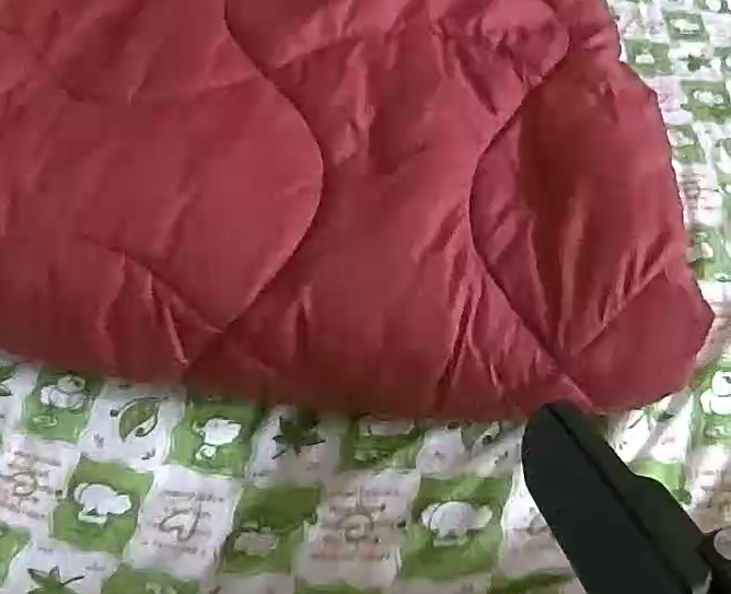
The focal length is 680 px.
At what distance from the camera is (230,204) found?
26.3cm

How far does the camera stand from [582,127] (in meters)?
0.29

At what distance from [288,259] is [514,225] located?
0.09m

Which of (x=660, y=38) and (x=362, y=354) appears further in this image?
(x=660, y=38)

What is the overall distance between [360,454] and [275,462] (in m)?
0.04

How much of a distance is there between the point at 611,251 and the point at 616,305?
2.3 centimetres

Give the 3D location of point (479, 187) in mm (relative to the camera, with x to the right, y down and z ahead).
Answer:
(48, -44, 277)

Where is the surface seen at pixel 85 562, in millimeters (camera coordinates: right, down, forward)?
(-118, 123, 266)

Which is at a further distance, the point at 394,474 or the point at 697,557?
the point at 394,474

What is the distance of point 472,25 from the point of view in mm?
332

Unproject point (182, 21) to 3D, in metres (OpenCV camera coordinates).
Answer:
(-0.093, -0.144, 0.320)

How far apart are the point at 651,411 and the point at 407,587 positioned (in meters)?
0.12

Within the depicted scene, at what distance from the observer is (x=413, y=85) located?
0.980 feet

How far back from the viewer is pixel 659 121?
0.31 meters

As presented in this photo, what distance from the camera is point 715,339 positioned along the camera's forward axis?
0.29 metres

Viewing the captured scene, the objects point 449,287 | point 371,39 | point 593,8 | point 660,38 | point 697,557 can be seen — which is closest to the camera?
point 697,557

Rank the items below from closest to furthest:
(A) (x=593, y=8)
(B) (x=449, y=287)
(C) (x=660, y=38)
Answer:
(B) (x=449, y=287) < (A) (x=593, y=8) < (C) (x=660, y=38)

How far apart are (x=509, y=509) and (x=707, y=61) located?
37.4 cm

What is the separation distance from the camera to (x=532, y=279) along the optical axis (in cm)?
25.4

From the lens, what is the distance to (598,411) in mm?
262

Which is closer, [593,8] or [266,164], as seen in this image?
[266,164]

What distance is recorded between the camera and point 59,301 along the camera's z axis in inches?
10.40

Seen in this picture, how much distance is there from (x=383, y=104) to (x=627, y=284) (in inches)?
5.20
